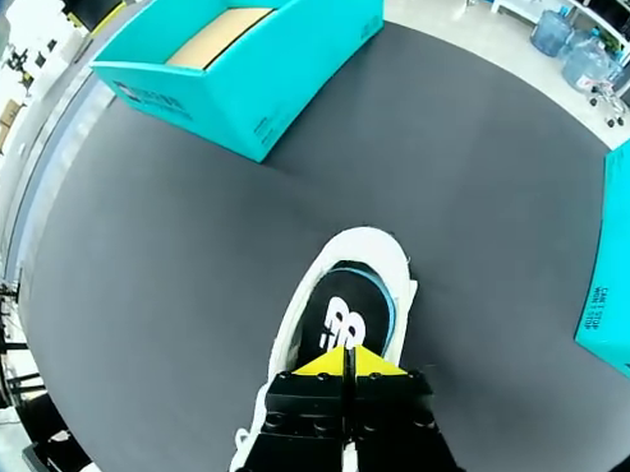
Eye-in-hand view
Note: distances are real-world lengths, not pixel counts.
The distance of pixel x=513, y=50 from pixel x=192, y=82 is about 213.9 centimetres.
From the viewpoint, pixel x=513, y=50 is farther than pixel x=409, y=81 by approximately 87.7 centimetres.
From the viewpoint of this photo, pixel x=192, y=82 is 16.8 centimetres away.
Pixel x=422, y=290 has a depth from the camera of 22.9 centimetres.
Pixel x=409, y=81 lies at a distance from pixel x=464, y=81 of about 8.0 centimetres.
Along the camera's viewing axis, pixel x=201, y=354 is 25.1 centimetres out.
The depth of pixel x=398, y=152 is 26.4 centimetres.
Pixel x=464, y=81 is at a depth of 27.5 centimetres.
